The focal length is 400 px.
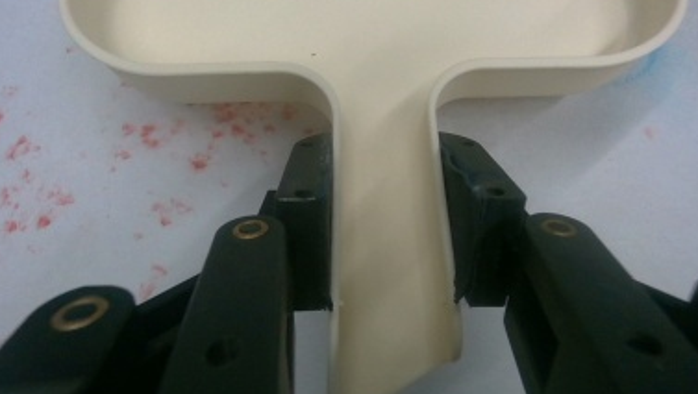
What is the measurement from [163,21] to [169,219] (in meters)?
0.062

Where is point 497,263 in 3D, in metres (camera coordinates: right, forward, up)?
(0.029, 0.078, -0.013)

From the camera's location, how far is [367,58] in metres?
0.117

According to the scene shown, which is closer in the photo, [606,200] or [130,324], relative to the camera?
[130,324]

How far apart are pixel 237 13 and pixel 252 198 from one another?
0.189 feet

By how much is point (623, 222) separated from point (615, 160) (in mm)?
21

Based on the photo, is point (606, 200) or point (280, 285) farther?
point (606, 200)

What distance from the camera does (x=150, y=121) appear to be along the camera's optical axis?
138 mm

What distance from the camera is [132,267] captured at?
5.12 inches

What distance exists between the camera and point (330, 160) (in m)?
0.093

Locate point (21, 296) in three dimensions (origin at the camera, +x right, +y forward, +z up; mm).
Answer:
(-104, 131, -32)

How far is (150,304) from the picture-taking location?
0.065 meters

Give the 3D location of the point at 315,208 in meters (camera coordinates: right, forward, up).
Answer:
(-0.006, 0.075, -0.002)

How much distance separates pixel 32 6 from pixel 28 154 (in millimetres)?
56

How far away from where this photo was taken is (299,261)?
0.078 m

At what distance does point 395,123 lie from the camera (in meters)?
0.110

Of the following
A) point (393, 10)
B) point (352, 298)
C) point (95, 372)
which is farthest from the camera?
point (393, 10)

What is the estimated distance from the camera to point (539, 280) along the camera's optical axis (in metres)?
0.065

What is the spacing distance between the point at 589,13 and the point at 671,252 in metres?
0.080

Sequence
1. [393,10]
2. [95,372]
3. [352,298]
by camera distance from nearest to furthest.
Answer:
[95,372], [352,298], [393,10]

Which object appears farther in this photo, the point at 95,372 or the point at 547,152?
the point at 547,152

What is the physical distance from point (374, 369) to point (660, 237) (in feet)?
0.338

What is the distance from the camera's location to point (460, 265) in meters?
0.085
